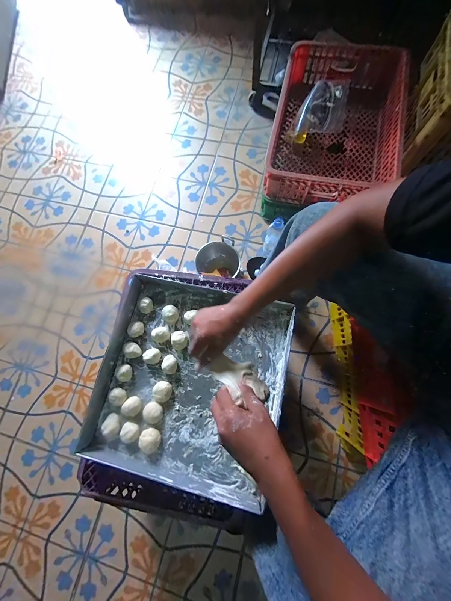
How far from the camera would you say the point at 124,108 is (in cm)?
122.6

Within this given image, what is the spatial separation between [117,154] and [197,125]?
1.461 ft

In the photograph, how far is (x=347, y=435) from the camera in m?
0.73

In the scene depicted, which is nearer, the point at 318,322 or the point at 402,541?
the point at 402,541

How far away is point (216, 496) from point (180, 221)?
3.222 ft

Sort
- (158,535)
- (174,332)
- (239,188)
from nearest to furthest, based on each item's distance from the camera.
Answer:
(174,332), (158,535), (239,188)

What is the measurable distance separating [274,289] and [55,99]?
5.907 feet

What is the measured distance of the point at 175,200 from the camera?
1.05 metres

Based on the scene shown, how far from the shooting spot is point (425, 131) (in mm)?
737

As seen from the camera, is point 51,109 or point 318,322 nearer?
point 318,322

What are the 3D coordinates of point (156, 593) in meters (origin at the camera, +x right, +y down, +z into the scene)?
(-0.219, 0.927, 0.706)

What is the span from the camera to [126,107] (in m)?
1.23

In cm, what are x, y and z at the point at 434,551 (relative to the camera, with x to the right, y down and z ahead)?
(28.6, 34.3, 30.6)

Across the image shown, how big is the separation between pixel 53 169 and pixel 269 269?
1383 millimetres

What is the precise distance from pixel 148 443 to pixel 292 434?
0.53 m

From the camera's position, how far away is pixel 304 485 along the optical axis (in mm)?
760

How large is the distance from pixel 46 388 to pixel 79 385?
13.7 centimetres

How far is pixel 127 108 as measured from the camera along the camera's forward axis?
1218 mm

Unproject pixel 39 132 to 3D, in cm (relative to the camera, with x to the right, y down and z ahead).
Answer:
(-103.2, -93.4, 123.8)

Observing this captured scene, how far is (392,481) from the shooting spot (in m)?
0.38

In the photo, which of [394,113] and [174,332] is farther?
[394,113]

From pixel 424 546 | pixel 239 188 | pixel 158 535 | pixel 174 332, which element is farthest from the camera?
pixel 239 188

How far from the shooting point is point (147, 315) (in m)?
0.64
